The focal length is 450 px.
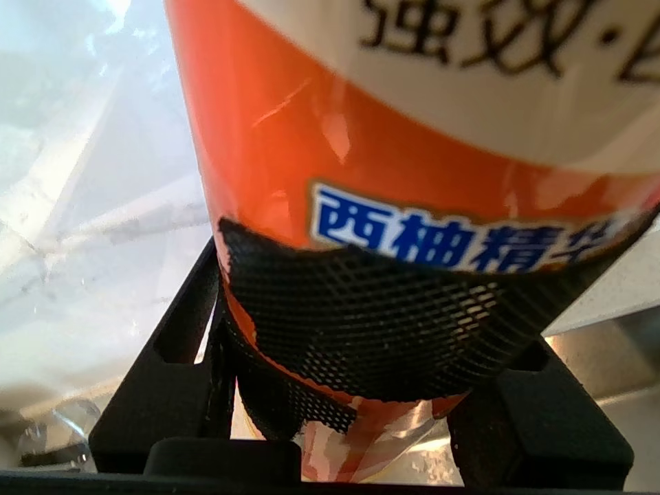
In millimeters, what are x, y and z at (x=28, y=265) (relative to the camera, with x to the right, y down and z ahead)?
(-377, 23, 525)

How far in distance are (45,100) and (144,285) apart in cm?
26.4

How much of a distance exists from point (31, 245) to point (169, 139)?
0.768ft

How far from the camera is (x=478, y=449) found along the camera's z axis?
8.9 centimetres

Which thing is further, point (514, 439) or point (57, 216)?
point (57, 216)

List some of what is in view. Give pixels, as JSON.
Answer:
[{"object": "orange-labelled detergent bottle", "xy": [403, 138]}]

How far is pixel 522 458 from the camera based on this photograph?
0.07m

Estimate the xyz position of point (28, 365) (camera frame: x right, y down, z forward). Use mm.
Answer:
(-481, 188, 666)

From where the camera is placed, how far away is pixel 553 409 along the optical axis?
8.1 cm

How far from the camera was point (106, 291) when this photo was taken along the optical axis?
0.57 metres

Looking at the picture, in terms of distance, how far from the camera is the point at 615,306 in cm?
56.0

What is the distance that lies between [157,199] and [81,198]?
3.25 inches

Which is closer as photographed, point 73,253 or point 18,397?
point 73,253

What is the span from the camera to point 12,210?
1.527ft

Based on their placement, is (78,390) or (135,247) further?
(78,390)

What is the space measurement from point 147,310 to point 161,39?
379 mm

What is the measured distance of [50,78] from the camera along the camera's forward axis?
380 mm

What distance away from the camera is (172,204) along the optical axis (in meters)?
0.49
